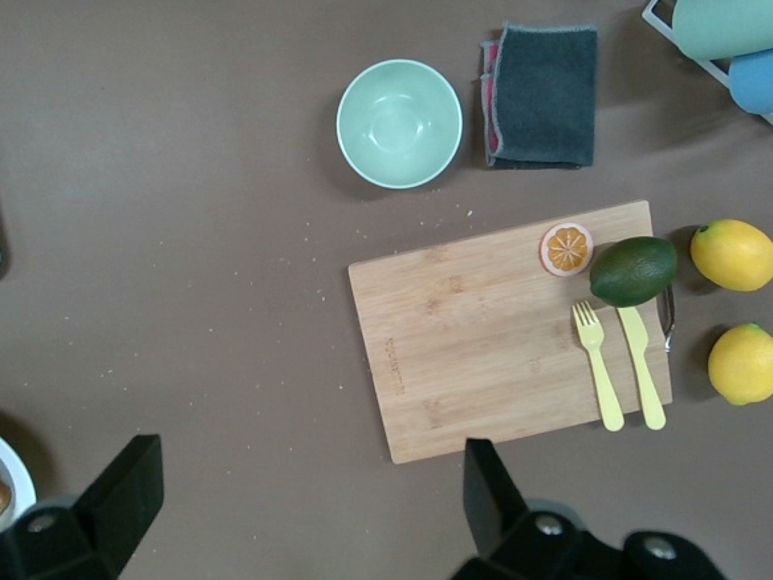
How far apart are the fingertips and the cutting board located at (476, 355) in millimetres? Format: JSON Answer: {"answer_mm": 433}
